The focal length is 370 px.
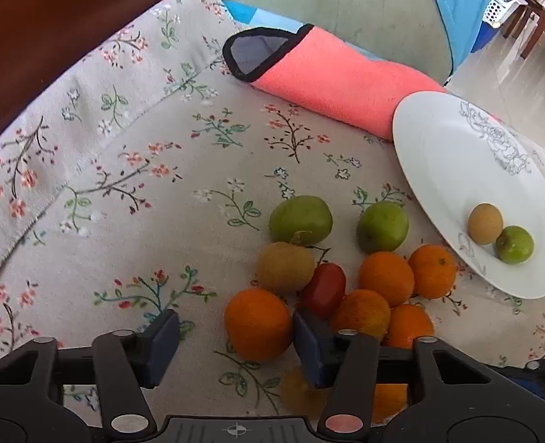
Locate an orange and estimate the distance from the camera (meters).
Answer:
(259, 323), 0.149 meters

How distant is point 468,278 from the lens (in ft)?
0.732

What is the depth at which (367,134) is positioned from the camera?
0.287m

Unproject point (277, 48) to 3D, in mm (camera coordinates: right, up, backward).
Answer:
(7, 147, -288)

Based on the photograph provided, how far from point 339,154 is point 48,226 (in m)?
0.200

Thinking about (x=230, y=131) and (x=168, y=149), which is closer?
(x=168, y=149)

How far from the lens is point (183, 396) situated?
14.8 cm

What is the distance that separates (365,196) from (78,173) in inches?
7.41

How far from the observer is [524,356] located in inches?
7.86

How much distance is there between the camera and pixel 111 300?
0.538ft

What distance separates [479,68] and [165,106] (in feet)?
5.384

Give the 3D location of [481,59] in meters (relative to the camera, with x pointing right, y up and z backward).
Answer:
(1.046, 0.793, -1.467)

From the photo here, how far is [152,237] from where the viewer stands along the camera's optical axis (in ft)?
0.617

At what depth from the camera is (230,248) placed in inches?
7.69

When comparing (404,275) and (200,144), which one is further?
(200,144)

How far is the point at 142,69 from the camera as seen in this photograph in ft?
0.795

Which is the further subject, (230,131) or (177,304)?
(230,131)

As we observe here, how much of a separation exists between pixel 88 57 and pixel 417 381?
0.257 meters
